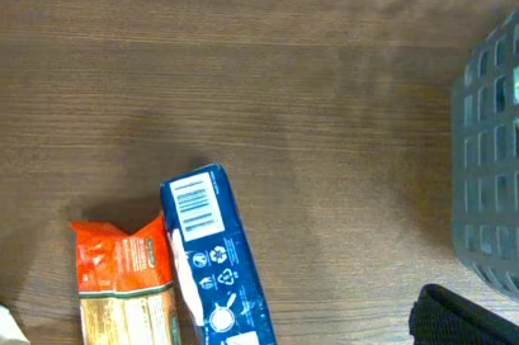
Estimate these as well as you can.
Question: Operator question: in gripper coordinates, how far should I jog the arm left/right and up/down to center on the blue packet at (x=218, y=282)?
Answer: 0.5cm to the right, 13.7cm down

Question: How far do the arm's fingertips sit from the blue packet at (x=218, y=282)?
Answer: 21.2cm

